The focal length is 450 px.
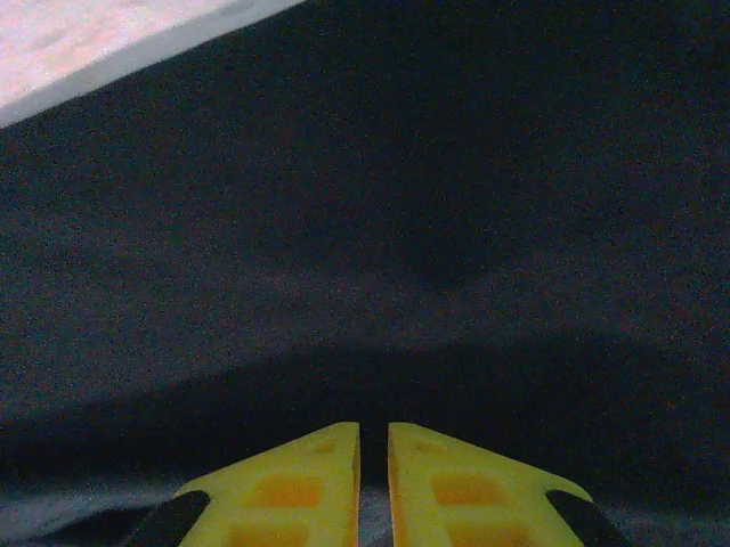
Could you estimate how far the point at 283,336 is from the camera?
0.131 m

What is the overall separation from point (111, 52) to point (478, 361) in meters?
0.122

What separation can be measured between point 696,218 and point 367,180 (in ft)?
0.258

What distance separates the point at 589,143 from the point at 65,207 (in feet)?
0.444

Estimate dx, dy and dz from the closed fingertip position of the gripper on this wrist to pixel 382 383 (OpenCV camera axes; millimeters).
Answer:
(3, -4, 38)

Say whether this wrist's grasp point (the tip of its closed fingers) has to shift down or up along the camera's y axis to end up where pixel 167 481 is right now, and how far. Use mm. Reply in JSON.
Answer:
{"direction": "down", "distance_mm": 40}

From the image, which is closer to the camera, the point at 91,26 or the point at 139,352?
the point at 91,26

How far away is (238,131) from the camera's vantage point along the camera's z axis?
4.28 inches

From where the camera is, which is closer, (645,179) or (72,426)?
(645,179)

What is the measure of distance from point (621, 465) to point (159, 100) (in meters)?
0.157

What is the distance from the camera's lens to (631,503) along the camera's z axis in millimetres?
128

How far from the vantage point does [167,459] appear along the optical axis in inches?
6.23

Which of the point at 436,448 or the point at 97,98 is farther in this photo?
the point at 97,98

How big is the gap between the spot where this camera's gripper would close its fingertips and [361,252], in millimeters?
48

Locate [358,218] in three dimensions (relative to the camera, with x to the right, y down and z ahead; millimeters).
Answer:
(-2, -15, 114)

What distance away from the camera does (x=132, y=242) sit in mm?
123

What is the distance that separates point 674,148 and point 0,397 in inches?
8.49

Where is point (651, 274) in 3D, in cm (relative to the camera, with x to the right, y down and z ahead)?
(7.1, -0.1, 11.1)

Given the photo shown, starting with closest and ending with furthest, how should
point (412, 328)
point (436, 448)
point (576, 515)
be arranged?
point (576, 515), point (436, 448), point (412, 328)

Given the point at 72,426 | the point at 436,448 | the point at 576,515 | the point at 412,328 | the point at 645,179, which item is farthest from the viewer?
the point at 72,426

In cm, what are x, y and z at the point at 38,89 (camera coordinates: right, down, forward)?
(-8.3, -4.8, 11.1)

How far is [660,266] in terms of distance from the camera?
11.0cm

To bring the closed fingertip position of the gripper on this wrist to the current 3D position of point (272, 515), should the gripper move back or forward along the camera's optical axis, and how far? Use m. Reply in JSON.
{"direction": "back", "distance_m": 0.035}

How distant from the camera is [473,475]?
0.229ft

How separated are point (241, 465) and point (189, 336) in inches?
2.87

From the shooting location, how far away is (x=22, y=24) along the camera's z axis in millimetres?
106

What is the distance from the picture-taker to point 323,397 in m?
0.136
